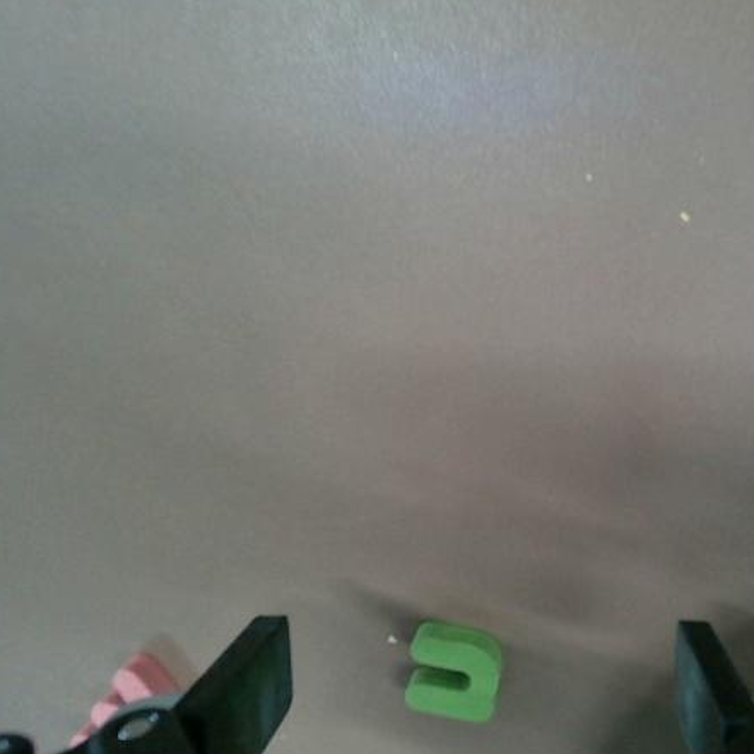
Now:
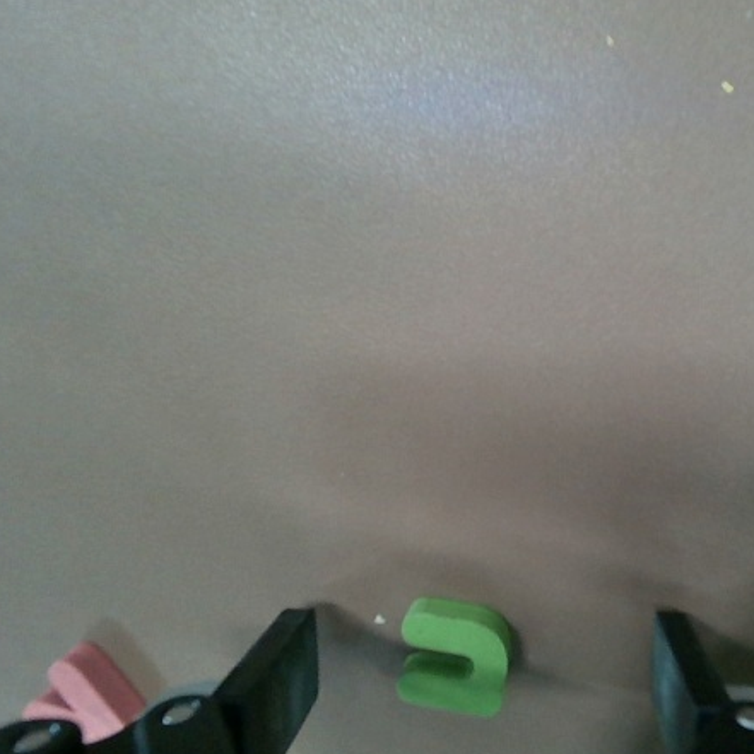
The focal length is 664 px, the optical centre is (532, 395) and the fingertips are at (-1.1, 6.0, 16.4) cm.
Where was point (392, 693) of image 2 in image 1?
[401, 699]
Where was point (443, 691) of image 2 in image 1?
[445, 700]
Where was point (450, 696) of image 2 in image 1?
[451, 704]
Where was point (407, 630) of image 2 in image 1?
[415, 649]
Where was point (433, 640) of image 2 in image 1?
[436, 658]
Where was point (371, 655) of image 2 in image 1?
[384, 666]
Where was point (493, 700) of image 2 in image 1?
[487, 708]
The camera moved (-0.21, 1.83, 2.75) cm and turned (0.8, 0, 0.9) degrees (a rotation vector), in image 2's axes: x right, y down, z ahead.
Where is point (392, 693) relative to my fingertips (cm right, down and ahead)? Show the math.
Match in image 1: (401, 699)
Lens distortion: small, but the shift is too small to rely on once the turn is undone
Estimated depth ≈ 15.4 cm
Right of the camera = (x − centre x) × depth / focal length = (392 − 532) × 15.4 / 664 = -3.2 cm
Down from the camera = (y − centre y) × depth / focal length = (693 − 395) × 15.4 / 664 = 6.9 cm
From the fingertips = (right, down, depth) − fingertips = (-3.2, 6.9, 15.4) − (-1.1, 6.0, 16.4) = (-2.1, 0.9, -1.0) cm
Between the fingers? maybe
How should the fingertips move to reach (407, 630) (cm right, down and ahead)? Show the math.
Match in image 1: (415, 649)
Lens distortion: small
With the camera's turn undone = (415, 649) rotated by (-0.8, 0, -0.9) degrees = (418, 662)
Shift in y = 662 − 630 = 32 px
Pixels from centre = 662 − 395 = 267 px
Depth = (focal length × move down − pixels from centre × move ahead) / shift = (664 × 1.83 − 267 × 2.75) / 32 = (1215.12 − 734.25) / 32 = 480.87 / 32 = 15.0 cm
Right of the camera = (x − centre x) × depth / focal length = (407 − 532) × 15.0 / 664 = -2.8 cm
Down from the camera = (y − centre y) × depth / focal length = (630 − 395) × 15.0 / 664 = 5.3 cm
From the fingertips = (right, down, depth) − fingertips = (-2.8, 5.3, 15.0) − (-1.1, 6.0, 16.4) = (-1.7, -0.7, -1.4) cm
Between the fingers? yes
